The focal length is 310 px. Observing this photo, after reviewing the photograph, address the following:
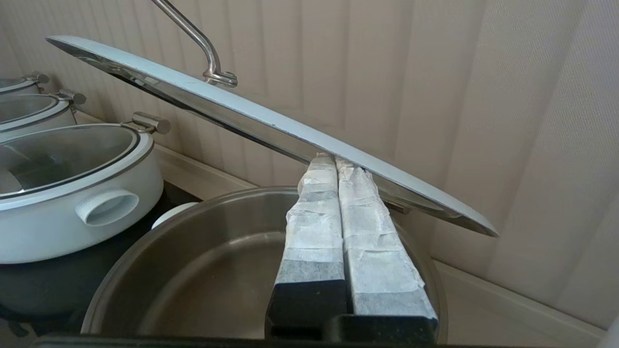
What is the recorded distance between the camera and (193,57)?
0.551 metres

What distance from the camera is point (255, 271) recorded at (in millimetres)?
402

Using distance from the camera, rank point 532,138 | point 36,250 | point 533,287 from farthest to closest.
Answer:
point 36,250 > point 533,287 > point 532,138

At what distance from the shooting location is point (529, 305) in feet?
1.178

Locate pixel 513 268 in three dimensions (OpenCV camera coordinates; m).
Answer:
(0.243, 0.111, 0.366)

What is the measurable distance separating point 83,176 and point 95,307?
0.825 feet

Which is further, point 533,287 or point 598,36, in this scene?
point 533,287

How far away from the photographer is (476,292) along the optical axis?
0.387m

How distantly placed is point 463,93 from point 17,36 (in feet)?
4.452

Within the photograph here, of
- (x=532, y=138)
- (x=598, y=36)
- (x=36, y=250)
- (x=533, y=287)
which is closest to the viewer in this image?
(x=598, y=36)

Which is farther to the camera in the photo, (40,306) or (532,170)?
(40,306)

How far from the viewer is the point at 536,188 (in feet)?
1.046

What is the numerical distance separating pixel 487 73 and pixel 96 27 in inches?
32.25

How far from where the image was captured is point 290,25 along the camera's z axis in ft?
1.354

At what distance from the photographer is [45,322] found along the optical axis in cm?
36.9

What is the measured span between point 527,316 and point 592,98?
0.816ft

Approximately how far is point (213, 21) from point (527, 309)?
0.587m

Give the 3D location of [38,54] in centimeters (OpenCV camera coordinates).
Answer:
(-86.0, -38.2, 97.3)

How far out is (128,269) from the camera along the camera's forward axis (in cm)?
31.0

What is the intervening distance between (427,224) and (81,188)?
1.574 ft

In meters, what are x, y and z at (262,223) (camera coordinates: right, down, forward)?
(-0.067, 0.067, 0.433)

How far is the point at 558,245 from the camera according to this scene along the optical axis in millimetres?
327

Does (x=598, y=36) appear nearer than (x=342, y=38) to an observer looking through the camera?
Yes
